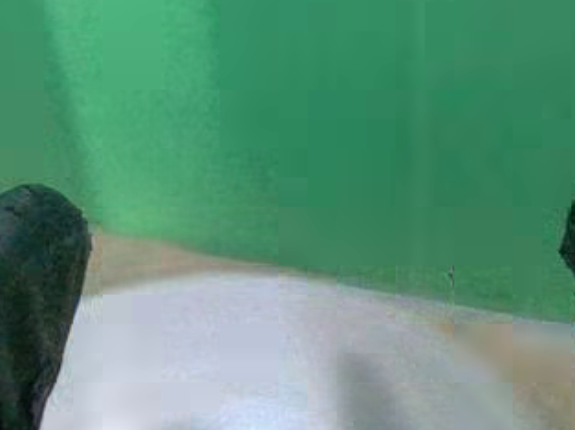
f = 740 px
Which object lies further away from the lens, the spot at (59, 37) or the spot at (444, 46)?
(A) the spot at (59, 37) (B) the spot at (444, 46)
A
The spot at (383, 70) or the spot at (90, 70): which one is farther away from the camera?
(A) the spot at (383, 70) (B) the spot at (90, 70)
B
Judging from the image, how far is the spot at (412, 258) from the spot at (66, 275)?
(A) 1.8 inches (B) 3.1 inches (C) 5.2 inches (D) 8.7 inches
D
